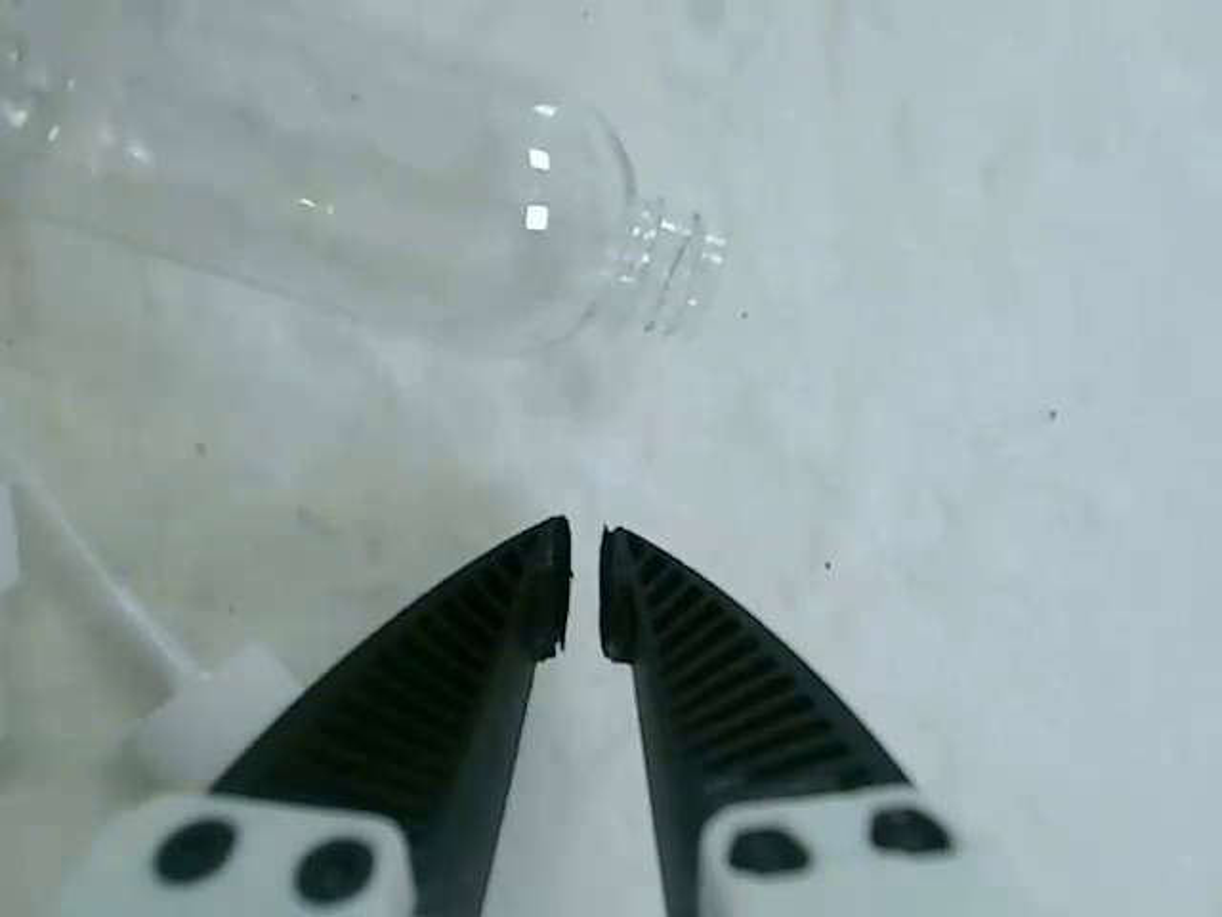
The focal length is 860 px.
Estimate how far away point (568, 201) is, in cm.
16.0
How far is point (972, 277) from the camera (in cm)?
17.0
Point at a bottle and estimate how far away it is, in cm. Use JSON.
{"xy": [392, 182], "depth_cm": 15.7}
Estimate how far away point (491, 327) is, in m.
0.16
